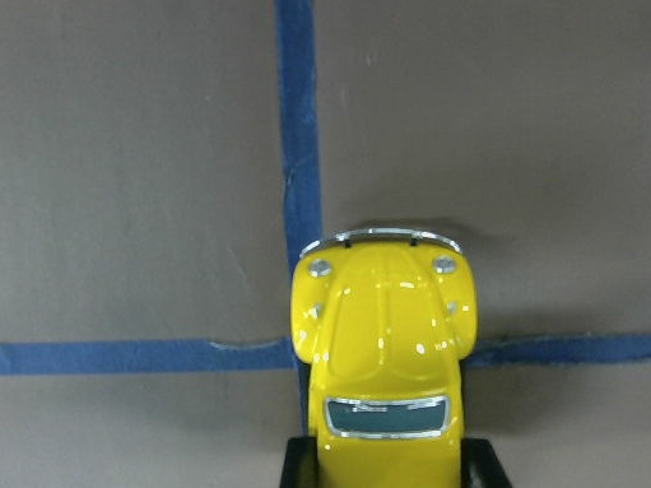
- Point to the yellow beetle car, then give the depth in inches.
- [385, 337], 5.3 inches
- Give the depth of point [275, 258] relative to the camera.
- ~6.6 inches
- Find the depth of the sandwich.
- Can't see any sandwich
